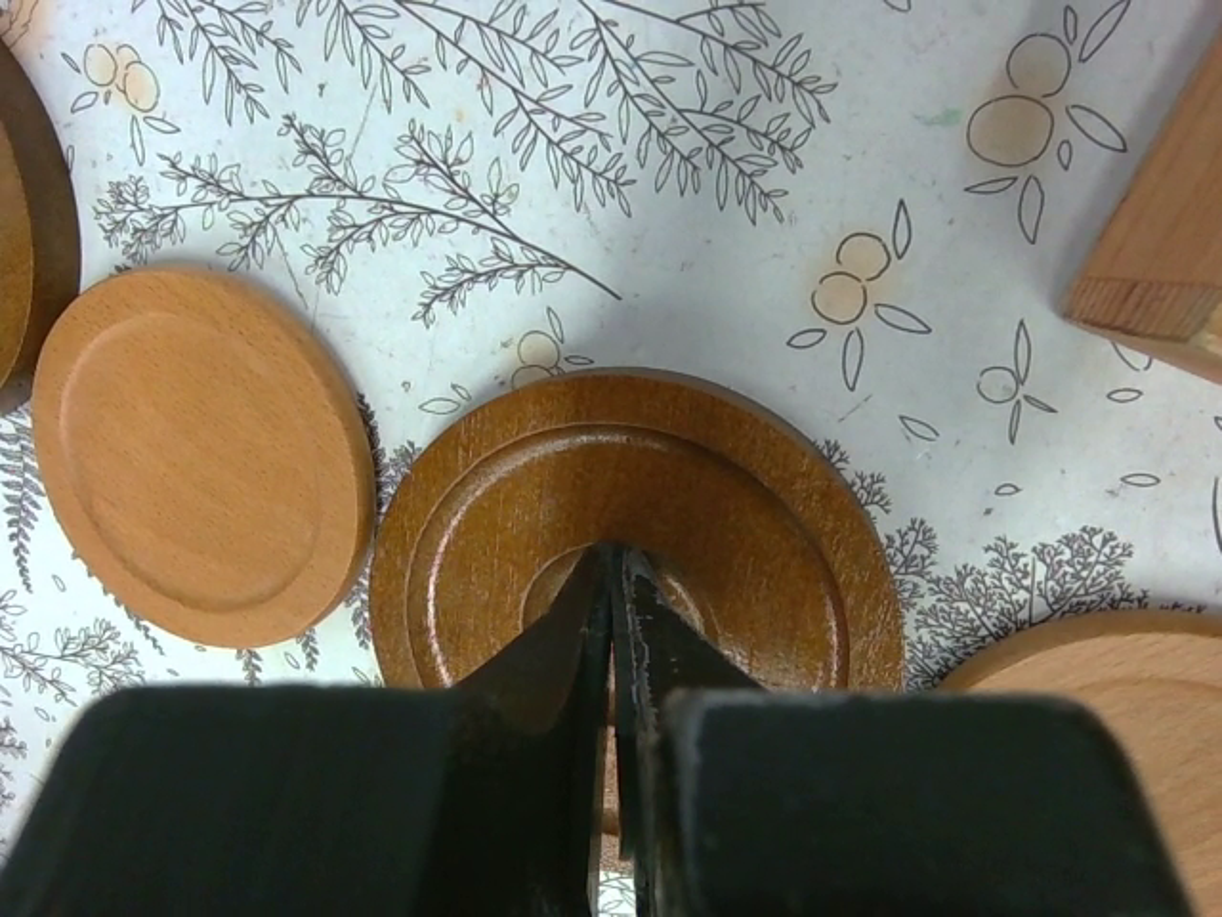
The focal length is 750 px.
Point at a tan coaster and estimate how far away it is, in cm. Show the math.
Pixel: (201, 444)
Opposite edges: (143, 272), (266, 642)
Span in the image = √((266 − 143)² + (642 − 272)²) = 390 px
True span ≈ 8.7 cm
Distance = focal length × true span / span in the image = 750 × 8.7 / 390 = 16.7 cm
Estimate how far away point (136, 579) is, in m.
0.181
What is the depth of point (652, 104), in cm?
13.2
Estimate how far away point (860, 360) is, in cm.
13.5
